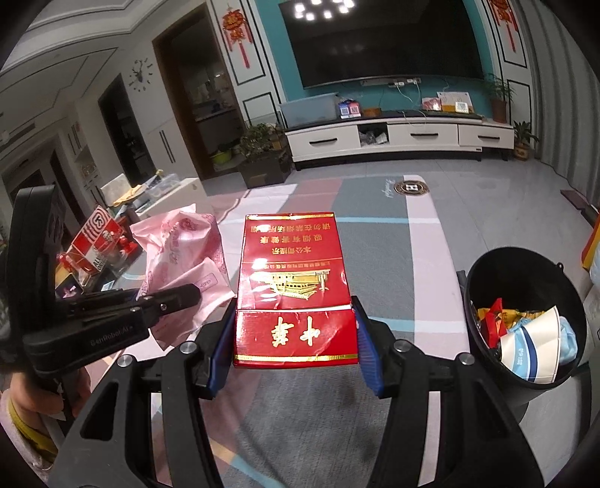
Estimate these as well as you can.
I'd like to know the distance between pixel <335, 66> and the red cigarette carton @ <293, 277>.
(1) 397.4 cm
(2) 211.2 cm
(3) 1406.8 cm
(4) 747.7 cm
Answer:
(2) 211.2 cm
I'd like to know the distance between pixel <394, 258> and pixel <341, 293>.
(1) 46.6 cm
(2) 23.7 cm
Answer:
(2) 23.7 cm
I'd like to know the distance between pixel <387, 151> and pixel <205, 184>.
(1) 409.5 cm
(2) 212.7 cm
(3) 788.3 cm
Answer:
(2) 212.7 cm
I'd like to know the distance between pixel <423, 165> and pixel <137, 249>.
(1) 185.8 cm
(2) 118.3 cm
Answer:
(1) 185.8 cm
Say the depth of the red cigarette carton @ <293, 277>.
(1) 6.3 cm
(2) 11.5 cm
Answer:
(2) 11.5 cm
